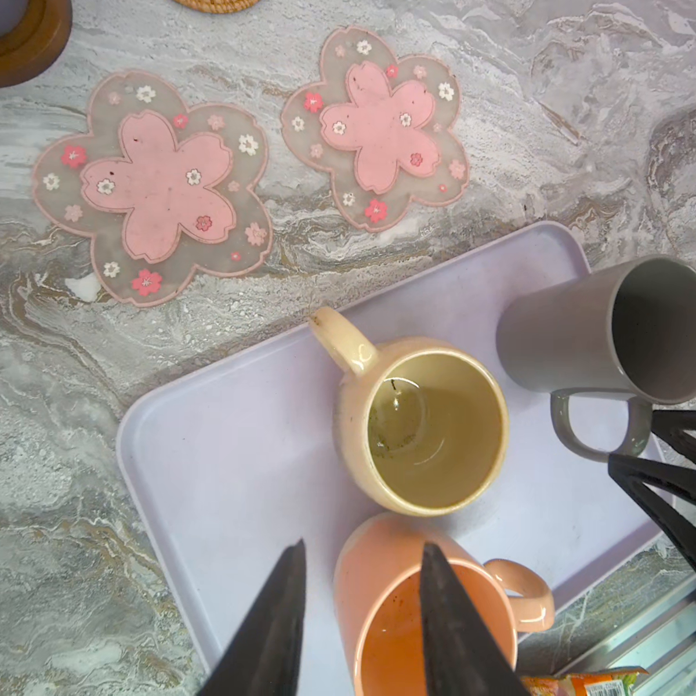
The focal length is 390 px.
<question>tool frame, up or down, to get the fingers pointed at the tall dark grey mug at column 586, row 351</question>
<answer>Down</answer>
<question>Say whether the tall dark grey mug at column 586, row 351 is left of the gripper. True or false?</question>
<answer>False</answer>
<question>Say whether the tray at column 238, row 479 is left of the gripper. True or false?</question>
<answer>True</answer>
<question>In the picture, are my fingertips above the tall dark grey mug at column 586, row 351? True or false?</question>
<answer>False</answer>
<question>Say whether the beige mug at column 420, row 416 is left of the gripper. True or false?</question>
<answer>False</answer>
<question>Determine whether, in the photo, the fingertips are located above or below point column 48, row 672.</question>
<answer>Above</answer>
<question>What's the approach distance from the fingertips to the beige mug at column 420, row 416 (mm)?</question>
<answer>169 mm</answer>
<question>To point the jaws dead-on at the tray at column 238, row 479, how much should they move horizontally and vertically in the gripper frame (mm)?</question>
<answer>Left by 84 mm, then down by 113 mm</answer>
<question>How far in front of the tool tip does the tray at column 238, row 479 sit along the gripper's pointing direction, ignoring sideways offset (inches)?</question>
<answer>5.5 in</answer>
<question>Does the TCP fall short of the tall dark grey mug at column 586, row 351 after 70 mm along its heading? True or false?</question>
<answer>True</answer>
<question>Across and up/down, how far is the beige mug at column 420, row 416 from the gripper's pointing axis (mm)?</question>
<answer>Right by 44 mm, then down by 86 mm</answer>
